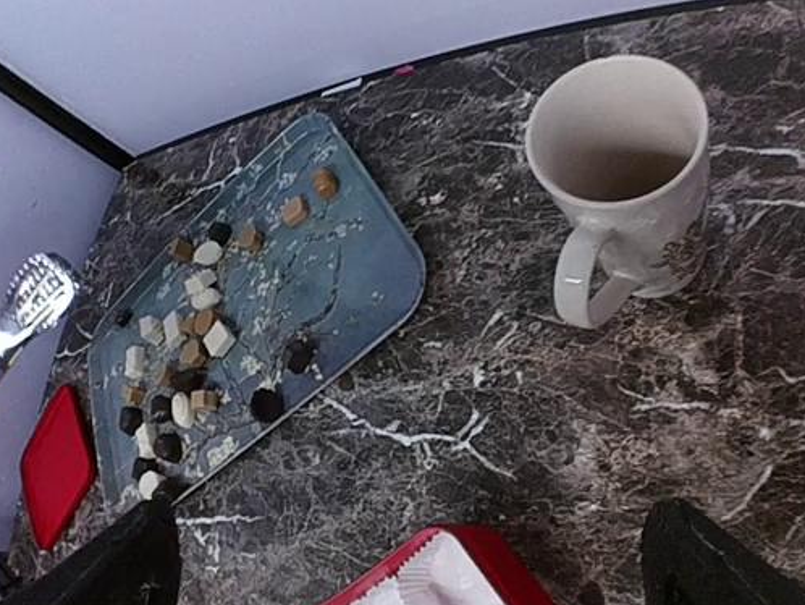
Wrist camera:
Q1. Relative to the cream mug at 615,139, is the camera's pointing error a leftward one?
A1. Yes

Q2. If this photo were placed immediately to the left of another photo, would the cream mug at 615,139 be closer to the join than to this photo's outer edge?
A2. Yes

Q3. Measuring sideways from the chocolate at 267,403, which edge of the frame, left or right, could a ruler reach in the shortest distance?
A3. Left

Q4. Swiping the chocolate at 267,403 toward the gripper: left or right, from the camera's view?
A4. Right

